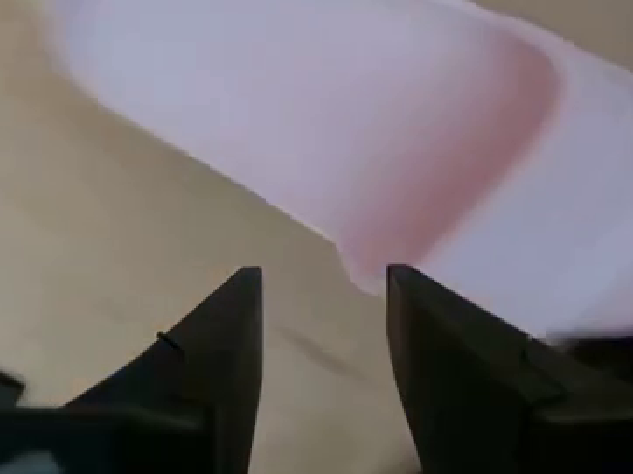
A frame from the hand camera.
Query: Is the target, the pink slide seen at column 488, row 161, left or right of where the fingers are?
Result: Right.
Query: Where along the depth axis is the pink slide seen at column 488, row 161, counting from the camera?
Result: 22.5 cm.
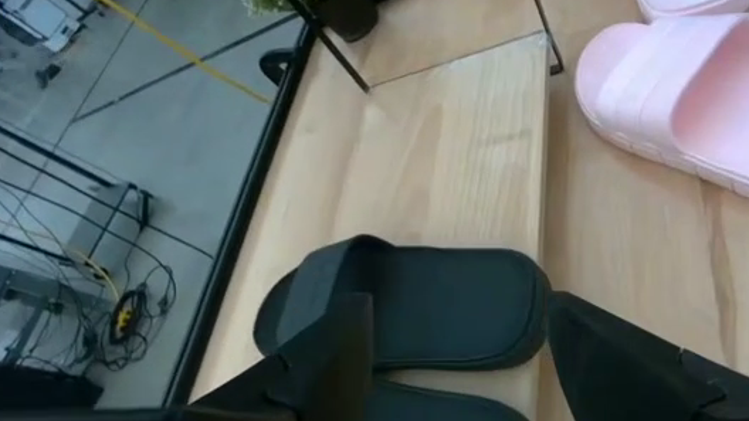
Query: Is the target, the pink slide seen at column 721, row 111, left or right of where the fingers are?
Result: Right.
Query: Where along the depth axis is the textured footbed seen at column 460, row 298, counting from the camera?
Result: 29.2 cm.
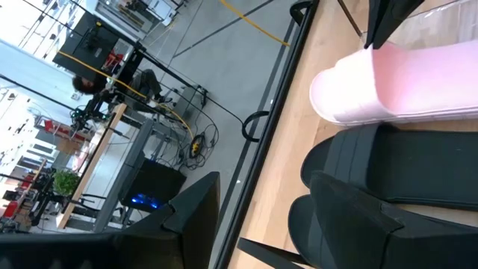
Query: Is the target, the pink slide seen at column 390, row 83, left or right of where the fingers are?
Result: Right.
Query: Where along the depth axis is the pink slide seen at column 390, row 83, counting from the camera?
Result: 32.4 cm.
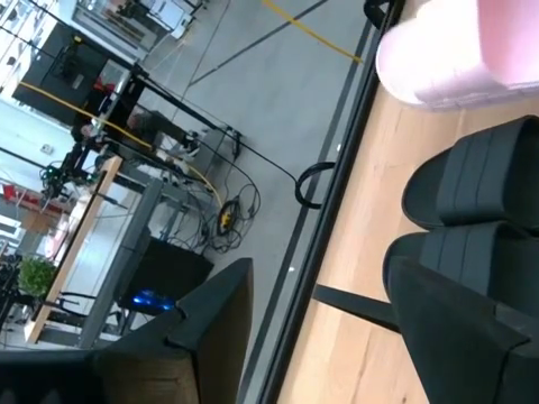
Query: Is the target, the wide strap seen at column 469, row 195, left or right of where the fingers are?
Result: Right.
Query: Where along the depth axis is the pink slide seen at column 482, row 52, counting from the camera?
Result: 27.8 cm.
